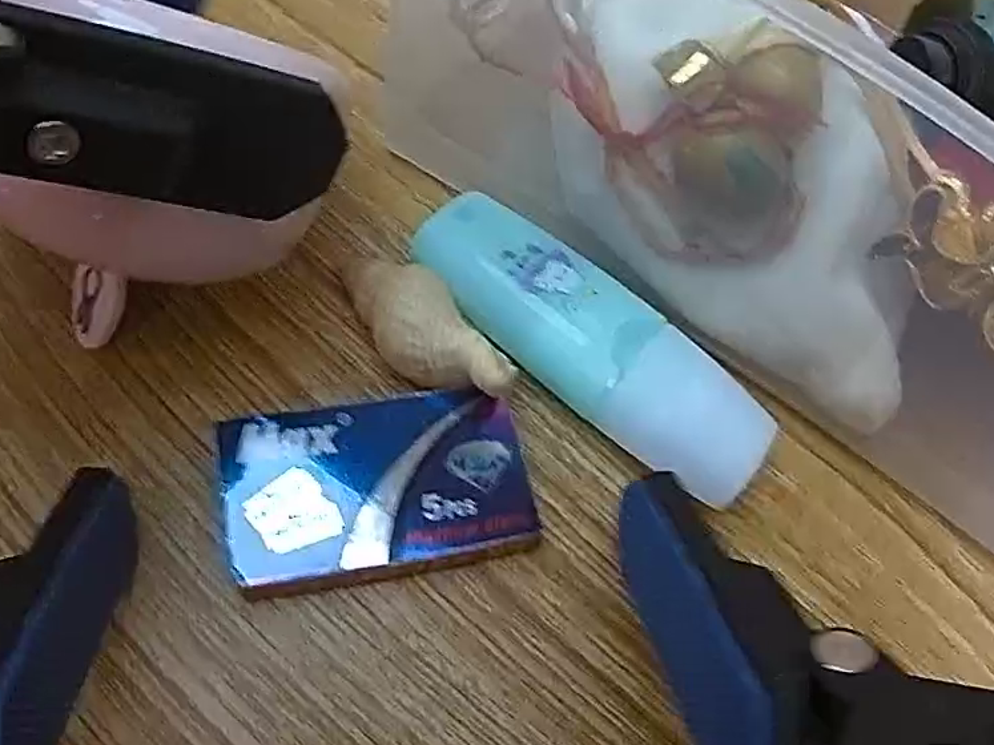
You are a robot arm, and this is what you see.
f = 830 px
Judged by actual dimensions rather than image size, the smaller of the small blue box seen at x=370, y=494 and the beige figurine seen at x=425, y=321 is the beige figurine.
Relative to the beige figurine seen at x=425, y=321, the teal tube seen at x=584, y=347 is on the right in the image.
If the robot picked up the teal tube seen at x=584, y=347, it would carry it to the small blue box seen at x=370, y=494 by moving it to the left in the frame.
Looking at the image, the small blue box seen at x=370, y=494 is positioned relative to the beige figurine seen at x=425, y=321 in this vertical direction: down.
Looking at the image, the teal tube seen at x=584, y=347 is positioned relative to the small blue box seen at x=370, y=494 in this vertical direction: up.
